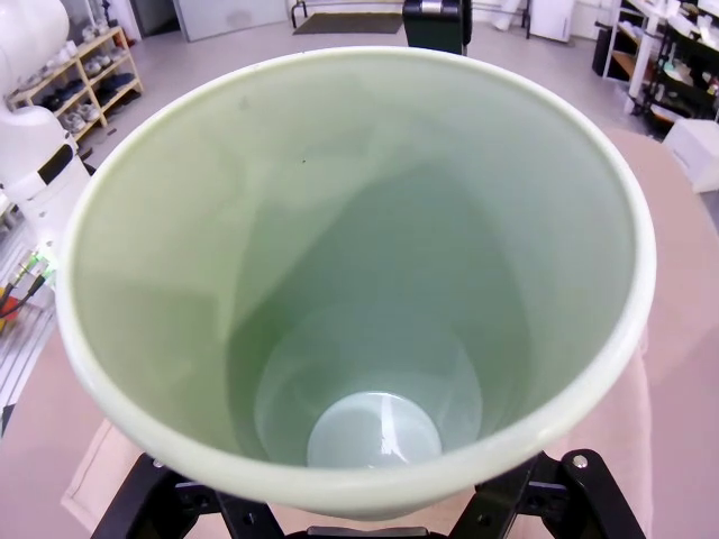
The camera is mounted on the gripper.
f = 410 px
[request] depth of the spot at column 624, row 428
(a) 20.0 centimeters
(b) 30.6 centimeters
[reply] (a) 20.0 centimeters
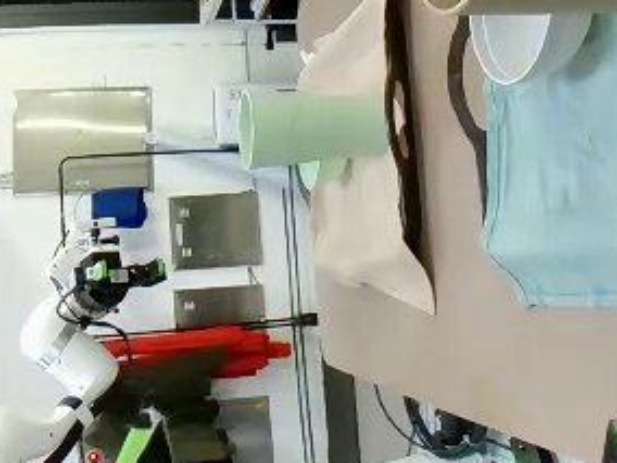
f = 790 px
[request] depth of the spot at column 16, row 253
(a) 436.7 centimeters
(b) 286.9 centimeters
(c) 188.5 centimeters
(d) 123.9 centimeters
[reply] (a) 436.7 centimeters
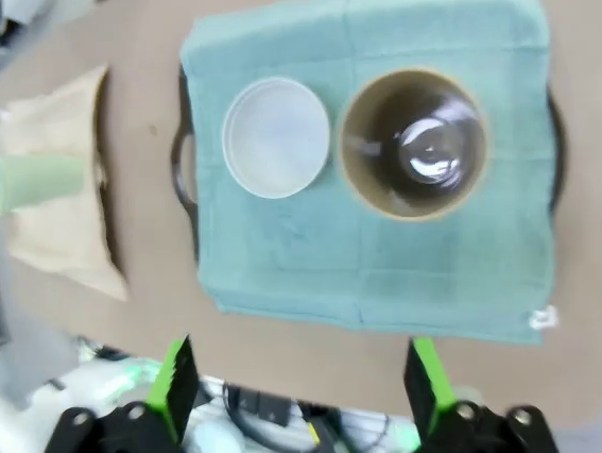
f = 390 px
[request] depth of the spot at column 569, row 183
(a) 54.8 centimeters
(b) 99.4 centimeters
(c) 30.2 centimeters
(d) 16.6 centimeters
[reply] (c) 30.2 centimeters
